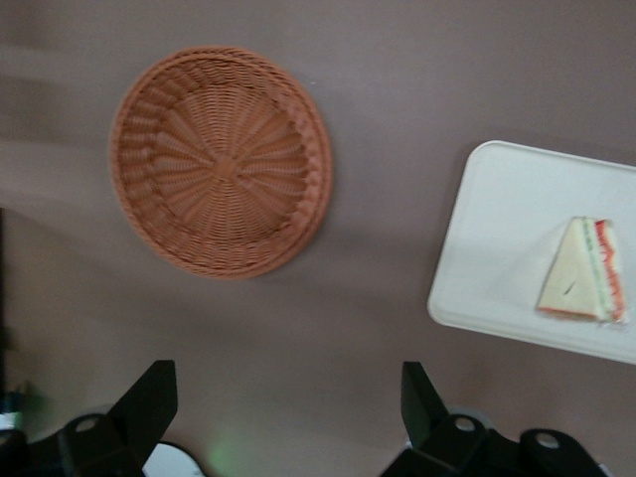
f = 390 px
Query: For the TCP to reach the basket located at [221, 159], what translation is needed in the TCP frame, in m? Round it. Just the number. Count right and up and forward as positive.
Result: (-0.12, 0.10, 0.38)
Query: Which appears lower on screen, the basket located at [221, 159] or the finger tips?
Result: the finger tips
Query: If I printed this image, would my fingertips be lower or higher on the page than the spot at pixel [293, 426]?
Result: higher
